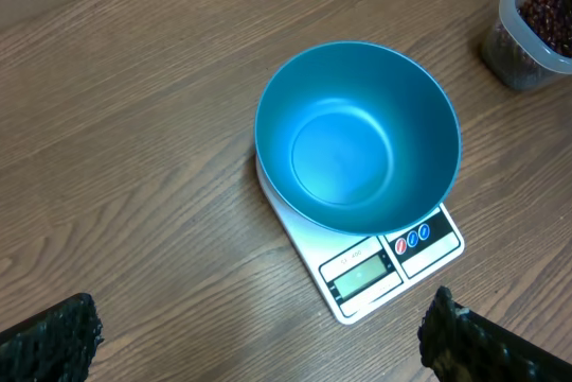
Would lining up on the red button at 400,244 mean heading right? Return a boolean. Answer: True
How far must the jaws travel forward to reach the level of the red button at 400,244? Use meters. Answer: The red button at 400,244: 0.210 meters.
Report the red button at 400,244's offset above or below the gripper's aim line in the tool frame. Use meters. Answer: The up/down offset of the red button at 400,244 from the tool axis, in the end effector's frame, is 0.123 meters down.
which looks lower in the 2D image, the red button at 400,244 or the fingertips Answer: The fingertips are lower in the 2D image.
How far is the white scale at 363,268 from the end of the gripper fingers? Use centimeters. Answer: Roughly 25.6 centimeters.
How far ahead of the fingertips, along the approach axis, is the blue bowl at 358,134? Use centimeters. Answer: 26.1 centimeters from the fingertips.
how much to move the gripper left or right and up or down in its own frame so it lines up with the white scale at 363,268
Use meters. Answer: The gripper should go 0.093 meters to the right and 0.139 meters down.
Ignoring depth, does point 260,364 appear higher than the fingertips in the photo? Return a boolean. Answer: False.
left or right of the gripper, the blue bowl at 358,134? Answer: The blue bowl at 358,134? right.
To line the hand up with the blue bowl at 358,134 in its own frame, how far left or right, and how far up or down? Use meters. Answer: To line the gripper up with the blue bowl at 358,134 in its own frame, it should move 0.091 meters to the right and 0.027 meters down.
